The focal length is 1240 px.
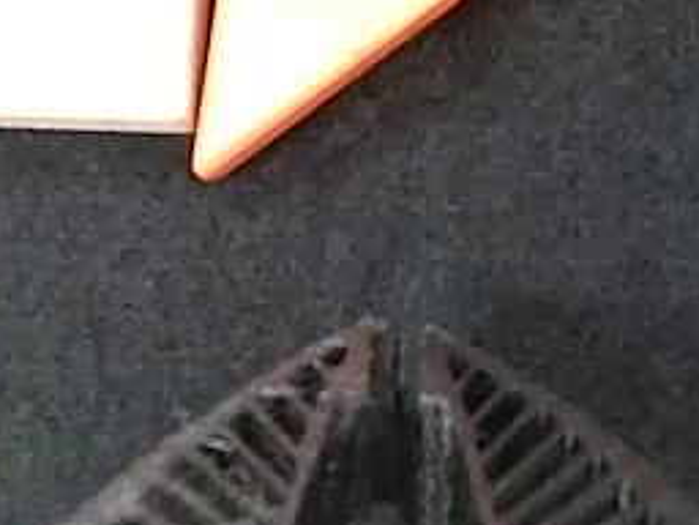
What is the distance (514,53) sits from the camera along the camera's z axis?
0.136 meters

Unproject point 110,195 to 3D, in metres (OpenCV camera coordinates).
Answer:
(-0.026, -0.007, 0.138)

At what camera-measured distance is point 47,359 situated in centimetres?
13.8

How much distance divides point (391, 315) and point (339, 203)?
13mm

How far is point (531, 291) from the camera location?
13.5 cm

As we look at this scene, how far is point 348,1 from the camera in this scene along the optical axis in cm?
12.9

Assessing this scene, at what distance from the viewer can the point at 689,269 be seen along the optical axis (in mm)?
134

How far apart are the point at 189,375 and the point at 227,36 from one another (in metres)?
0.037

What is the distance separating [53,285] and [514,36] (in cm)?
5.7

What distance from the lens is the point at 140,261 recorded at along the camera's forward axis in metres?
0.137

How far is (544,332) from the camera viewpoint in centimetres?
13.5

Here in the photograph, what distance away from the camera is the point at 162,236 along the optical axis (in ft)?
0.450

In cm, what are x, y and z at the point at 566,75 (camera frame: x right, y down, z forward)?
(2.4, -2.1, 13.5)

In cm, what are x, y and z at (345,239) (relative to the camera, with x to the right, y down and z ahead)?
(0.0, -0.3, 13.6)

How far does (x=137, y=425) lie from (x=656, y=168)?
6.3 cm

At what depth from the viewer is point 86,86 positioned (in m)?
0.138
